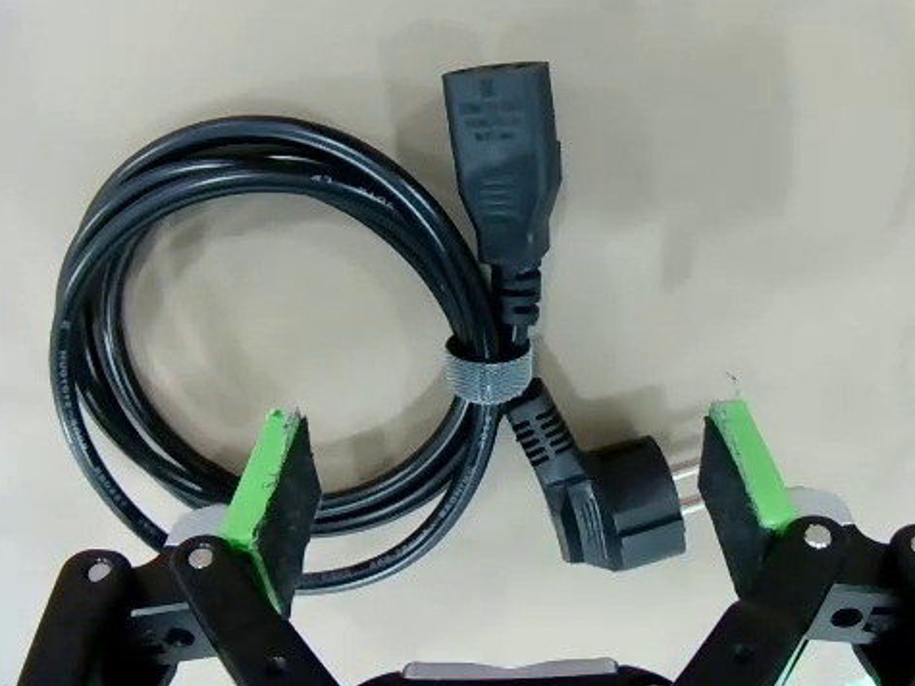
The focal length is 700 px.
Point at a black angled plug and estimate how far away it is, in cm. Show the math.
Position in the image: (617, 507)
Edges: (545, 497), (660, 451)
Size in the image = √((660 - 545)² + (497 - 451)²) = 124 px
Actual size ≈ 3.4 cm
Depth = focal length × actual size / size in the image = 700 × 3.4 / 124 = 19.2 cm
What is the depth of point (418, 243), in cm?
15.8
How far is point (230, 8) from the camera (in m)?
0.151
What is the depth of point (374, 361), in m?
0.185
